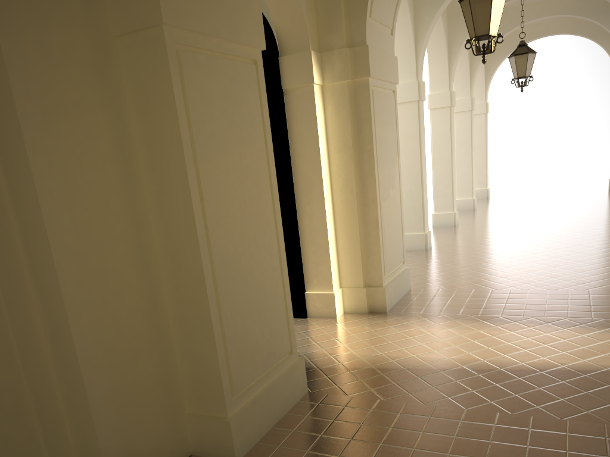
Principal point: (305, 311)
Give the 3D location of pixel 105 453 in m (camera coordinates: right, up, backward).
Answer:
(-1.52, -1.08, -3.96)

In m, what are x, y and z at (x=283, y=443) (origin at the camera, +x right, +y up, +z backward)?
(-0.21, -1.24, -4.93)

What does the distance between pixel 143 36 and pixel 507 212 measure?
54.1 ft

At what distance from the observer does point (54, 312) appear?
3.68m

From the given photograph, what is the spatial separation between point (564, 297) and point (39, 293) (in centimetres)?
752

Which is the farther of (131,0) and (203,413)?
(203,413)

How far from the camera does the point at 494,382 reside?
5.66m

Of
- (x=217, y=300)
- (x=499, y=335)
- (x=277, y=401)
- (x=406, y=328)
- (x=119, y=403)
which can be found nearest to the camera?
(x=119, y=403)

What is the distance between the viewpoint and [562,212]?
16747 millimetres

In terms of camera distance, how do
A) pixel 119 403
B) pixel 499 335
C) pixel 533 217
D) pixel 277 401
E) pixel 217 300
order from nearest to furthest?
pixel 119 403 < pixel 217 300 < pixel 277 401 < pixel 499 335 < pixel 533 217

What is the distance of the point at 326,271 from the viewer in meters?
8.37

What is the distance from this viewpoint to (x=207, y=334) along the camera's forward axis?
175 inches

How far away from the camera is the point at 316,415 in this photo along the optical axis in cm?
538

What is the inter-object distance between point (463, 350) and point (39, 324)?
489 cm

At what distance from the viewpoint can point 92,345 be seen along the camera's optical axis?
3.83 metres

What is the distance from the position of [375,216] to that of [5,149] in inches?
223

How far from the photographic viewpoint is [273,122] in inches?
310

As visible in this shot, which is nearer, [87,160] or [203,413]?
[87,160]

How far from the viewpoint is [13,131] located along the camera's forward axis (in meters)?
3.32

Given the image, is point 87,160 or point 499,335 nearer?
point 87,160

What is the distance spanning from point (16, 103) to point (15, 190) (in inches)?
21.9

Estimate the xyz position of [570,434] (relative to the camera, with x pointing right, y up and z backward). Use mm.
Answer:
(2319, -1069, -4547)

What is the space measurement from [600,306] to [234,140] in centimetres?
604
